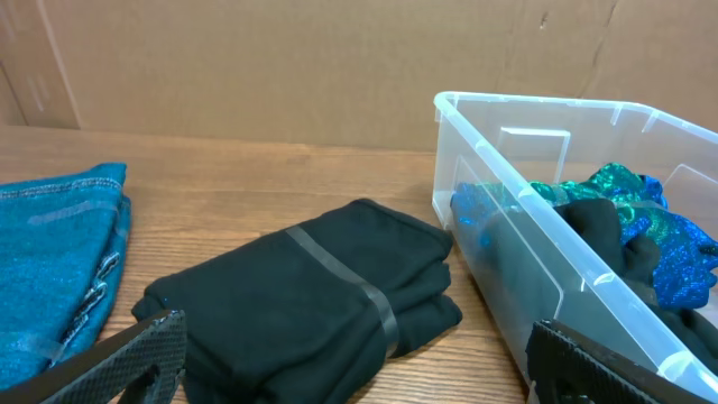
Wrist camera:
The lateral offset of the sparkly blue garment at pixel 684,279 from the gripper fingertips is 0.277 m to the right.
Projected onto the approach axis, the distance from the fingertips to the sparkly blue garment at pixel 684,279 comes to 0.177 m.
Lining my fingers up with the container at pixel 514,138 takes a sideways move of 0.191 m to the right.
The horizontal offset in the image from the tool tip to the blue fabric at pixel 63,212 is 0.268 m to the left.
From the lens, the blue fabric at pixel 63,212 is about 0.325 m away.
Along where the gripper points, the separation between its tips and the container is 0.370 m.
